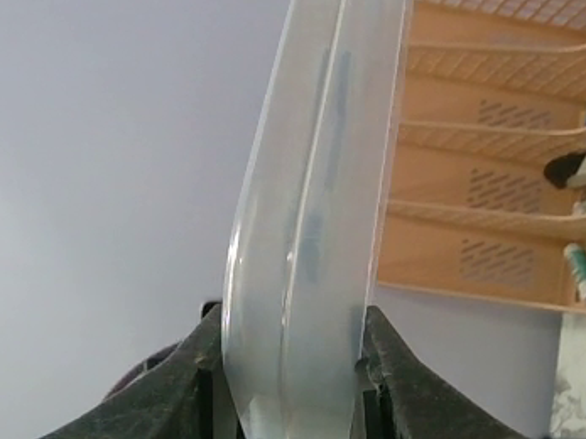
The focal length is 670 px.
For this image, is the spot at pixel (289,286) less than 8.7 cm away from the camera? No.
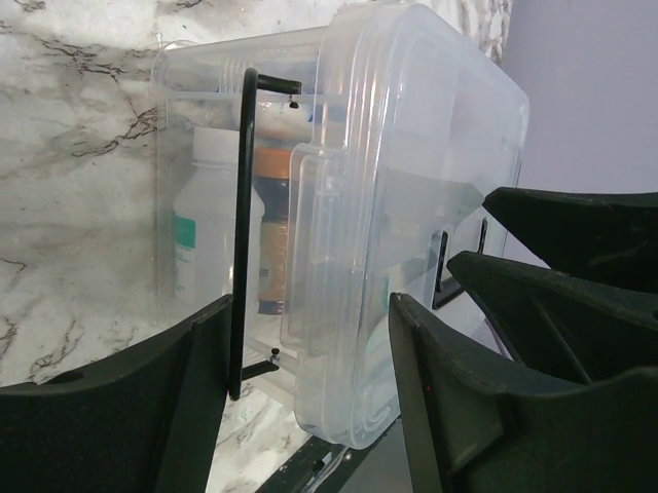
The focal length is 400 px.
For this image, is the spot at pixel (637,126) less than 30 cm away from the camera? No.
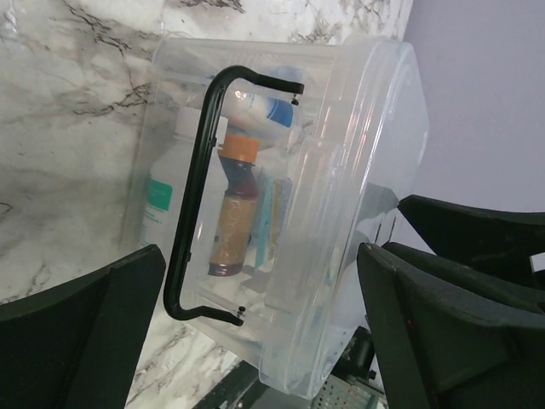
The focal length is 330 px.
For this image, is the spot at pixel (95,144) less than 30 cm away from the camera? Yes.
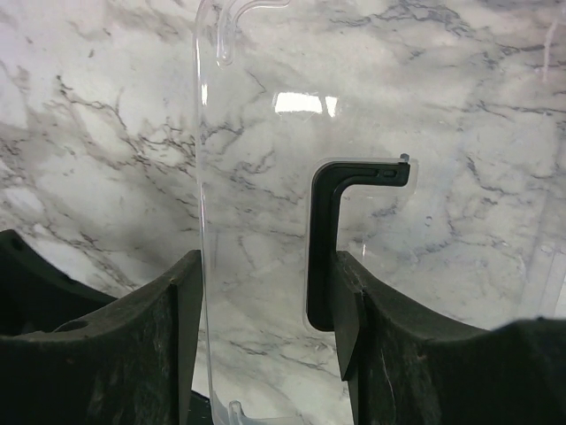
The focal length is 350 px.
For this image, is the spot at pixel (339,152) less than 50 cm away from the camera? Yes.
